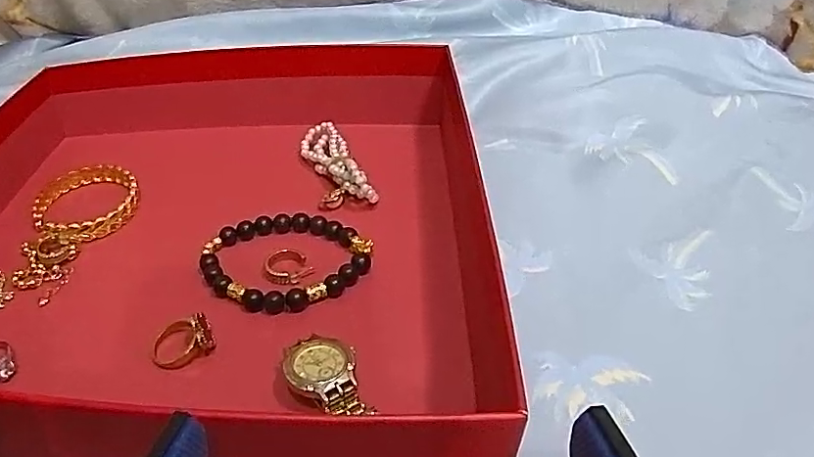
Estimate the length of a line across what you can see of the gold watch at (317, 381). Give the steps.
Actual size ≈ 2.0 cm
Edge pixels: (292, 390), (354, 370)
Size in pixels = √((354 − 292)² + (390 − 370)²) = 65 px
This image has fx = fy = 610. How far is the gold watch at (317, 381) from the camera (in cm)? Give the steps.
Depth = focal length × actual size / size in pixels = 610 × 2.0 / 65 = 18.8 cm
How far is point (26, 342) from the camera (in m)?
0.21
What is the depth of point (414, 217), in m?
0.27
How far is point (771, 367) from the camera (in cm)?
19.2
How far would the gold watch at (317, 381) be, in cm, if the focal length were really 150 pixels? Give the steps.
Depth = focal length × actual size / size in pixels = 150 × 2.0 / 65 = 4.6 cm
